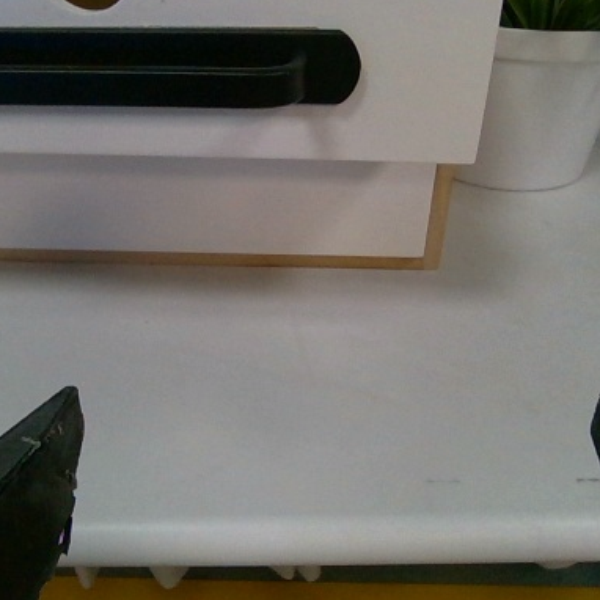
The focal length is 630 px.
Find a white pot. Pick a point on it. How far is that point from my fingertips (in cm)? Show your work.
Where the fingertips would meet: pixel (323, 402), depth ≈ 10.0 cm
White pot: pixel (553, 82), depth ≈ 46.1 cm
Ahead = object depth - fingertip depth = 46.1 - 10.0 = 36.1 cm
Right of the fingertips ≈ 20.0 cm
Down from the fingertips ≈ -15.6 cm
Straight-line distance = √(ahead² + right² + down²) = √(36.1² + 20.0² + (-15.6)²) = 44.1 cm
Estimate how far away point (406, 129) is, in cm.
26.2
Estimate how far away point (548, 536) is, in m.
0.251
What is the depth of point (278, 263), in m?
0.417
